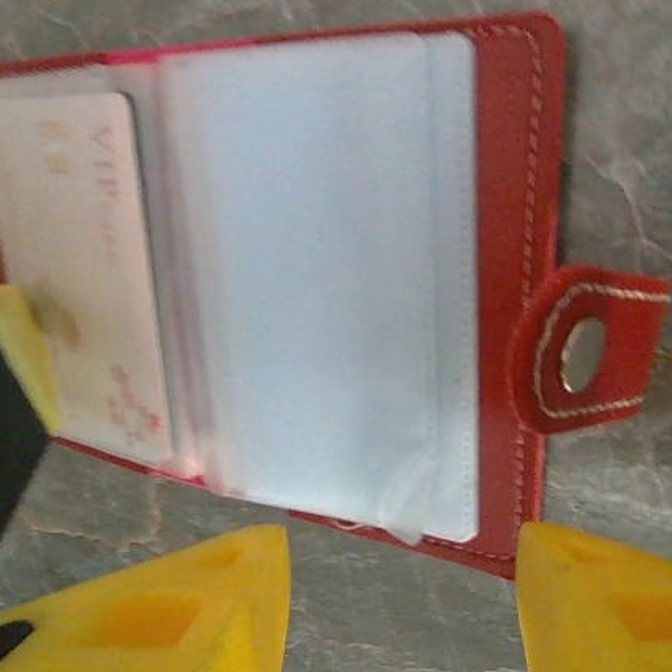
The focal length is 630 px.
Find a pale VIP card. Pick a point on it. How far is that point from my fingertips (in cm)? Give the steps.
Where the fingertips would meet: pixel (402, 551), depth ≈ 9.3 cm
Pale VIP card: pixel (58, 154), depth ≈ 14.6 cm
Forward = object depth - fingertip depth = 14.6 - 9.3 = 5.3 cm
Right of the fingertips ≈ -8.1 cm
Down from the fingertips ≈ -7.3 cm
Distance = √(forward² + right² + down²) = √(5.3² + (-8.1)² + (-7.3)²) = 12.1 cm
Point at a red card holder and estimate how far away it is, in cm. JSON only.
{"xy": [570, 298], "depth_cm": 7.6}
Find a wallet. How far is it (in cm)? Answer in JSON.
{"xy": [277, 245], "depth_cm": 12.6}
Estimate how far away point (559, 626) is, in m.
0.072
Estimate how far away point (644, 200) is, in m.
0.103
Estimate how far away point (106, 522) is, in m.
0.186
